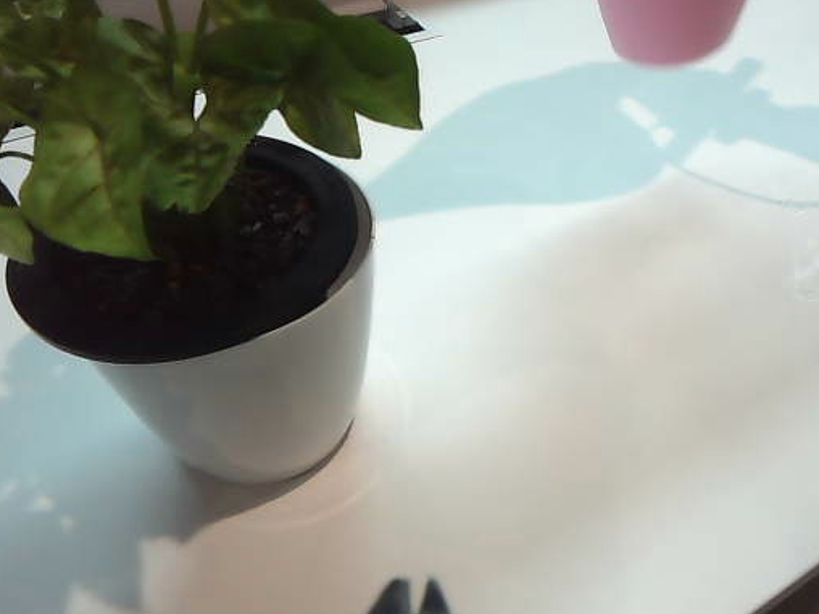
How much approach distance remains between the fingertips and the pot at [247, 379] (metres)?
Around 0.164 metres
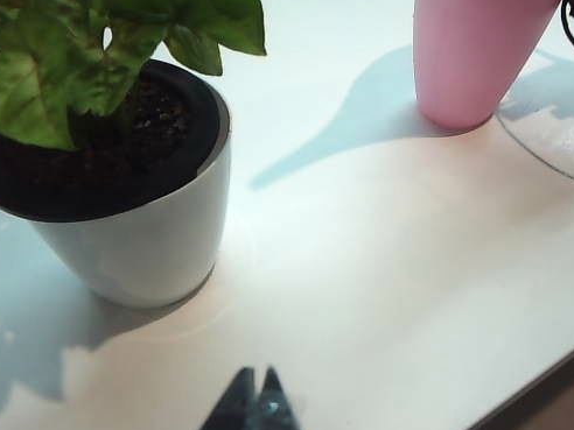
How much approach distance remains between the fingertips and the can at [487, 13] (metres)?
Around 0.331 metres
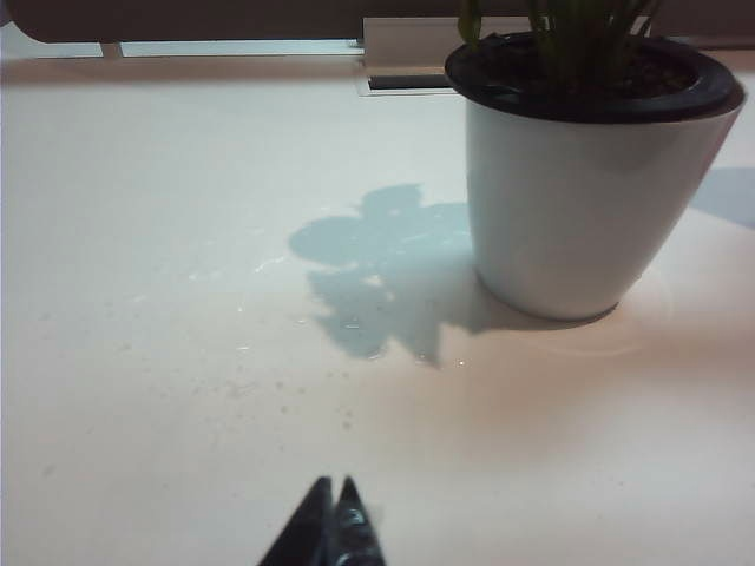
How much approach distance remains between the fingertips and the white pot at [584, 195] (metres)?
Around 0.165 metres
